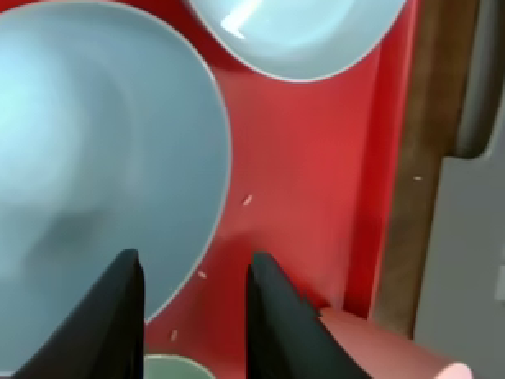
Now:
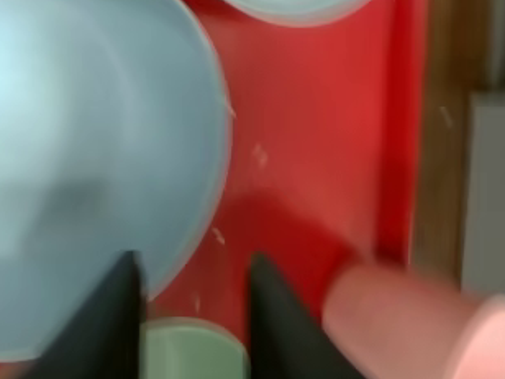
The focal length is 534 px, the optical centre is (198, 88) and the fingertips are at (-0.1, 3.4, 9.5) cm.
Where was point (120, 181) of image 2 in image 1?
[121, 211]
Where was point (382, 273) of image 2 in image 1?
[348, 317]
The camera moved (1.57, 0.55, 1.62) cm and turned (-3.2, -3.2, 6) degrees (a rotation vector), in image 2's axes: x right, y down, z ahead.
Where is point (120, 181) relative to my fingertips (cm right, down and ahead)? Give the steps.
Match in image 1: (121, 211)
Lens distortion: small
Without the rotation = (121, 211) rotated by (3.2, 3.2, -6) degrees = (163, 185)
Shift in x = 163 - 120 = 43 px
Pixels from centre = 163 - 198 = -35 px
Depth = (focal length * move right - pixels from centre * move ahead) / shift = (534 * 1.57 - (-35) * 1.62) / 43 = (838.38 - (-56.7)) / 43 = 895.08 / 43 = 20.8 cm
Right of the camera = (x - centre x) * depth / focal length = (120 - 198) * 20.8 / 534 = -3.0 cm
Down from the camera = (y - centre y) * depth / focal length = (181 - 88) * 20.8 / 534 = 3.6 cm
Offset = (right, down, depth) - fingertips = (-3.0, 3.6, 20.8) - (-0.1, 3.4, 9.5) = (-2.9, 0.2, 11.3) cm
Between the fingers? no
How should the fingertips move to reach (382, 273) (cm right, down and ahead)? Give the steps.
Match in image 1: (348, 317)
Lens distortion: small
Without the rotation = (348, 317) rotated by (3.2, 3.2, -6) degrees = (399, 268)
Shift in x = 399 - 382 = 17 px
Pixels from centre = 399 - 198 = 201 px
Depth = (focal length * move right - pixels from centre * move ahead) / shift = (534 * 1.57 - 201 * 1.62) / 17 = (838.38 - 325.62) / 17 = 512.76 / 17 = 30.2 cm
Right of the camera = (x - centre x) * depth / focal length = (382 - 198) * 30.2 / 534 = 10.4 cm
Down from the camera = (y - centre y) * depth / focal length = (273 - 88) * 30.2 / 534 = 10.5 cm
Offset = (right, down, depth) - fingertips = (10.4, 10.5, 30.2) - (-0.1, 3.4, 9.5) = (10.5, 7.1, 20.7) cm
Between the fingers? no
